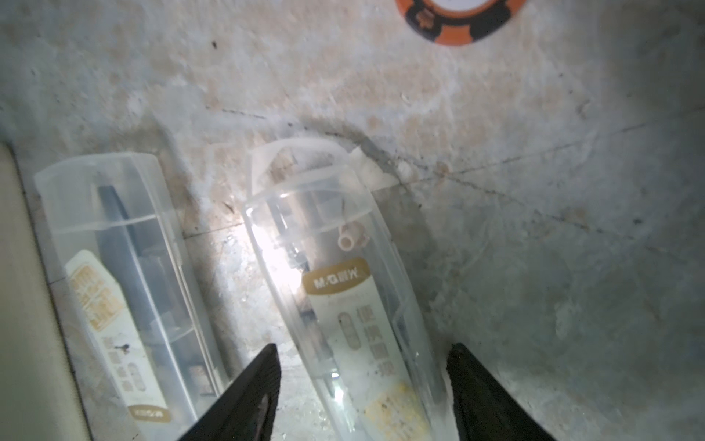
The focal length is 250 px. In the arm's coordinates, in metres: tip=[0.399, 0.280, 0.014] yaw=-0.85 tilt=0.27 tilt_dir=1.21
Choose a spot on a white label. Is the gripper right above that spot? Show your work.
White label: at (94, 285)
Where the gripper would land: (358, 359)
Error right in the picture ≈ -0.097 m
Error up in the picture ≈ 0.027 m
Picture right, in the arm's axes = (cos(yaw), sin(yaw)) = (cos(-0.85), sin(-0.85)) = (0.660, -0.751)
Picture up, in the arm's axes = (-sin(yaw), cos(yaw)) = (0.751, 0.660)
Move = error right · picture right + error up · picture up = -0.097 · (0.660, -0.751) + 0.027 · (0.751, 0.660) = (-0.044, 0.091) m
Goal = tip + move = (0.399, 0.280) + (-0.044, 0.091) = (0.355, 0.371) m
Distance to move = √((-0.044)² + 0.091²) = 0.101 m
Lined up (within 0.02 m)? 0.101 ≥ 0.02, so no
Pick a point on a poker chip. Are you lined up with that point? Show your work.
Poker chip: at (449, 22)
Where the gripper would land: (358, 359)
Error right in the picture ≈ 0.026 m
Error up in the picture ≈ 0.107 m
Picture right, in the arm's axes = (cos(yaw), sin(yaw)) = (cos(-0.85), sin(-0.85)) = (0.660, -0.751)
Picture up, in the arm's axes = (-sin(yaw), cos(yaw)) = (0.751, 0.660)
Move = error right · picture right + error up · picture up = 0.026 · (0.660, -0.751) + 0.107 · (0.751, 0.660) = (0.098, 0.051) m
Goal = tip + move = (0.399, 0.280) + (0.098, 0.051) = (0.497, 0.331) m
Distance to move = √(0.098² + 0.051²) = 0.110 m
Lined up (within 0.02 m)? 0.110 ≥ 0.02, so no
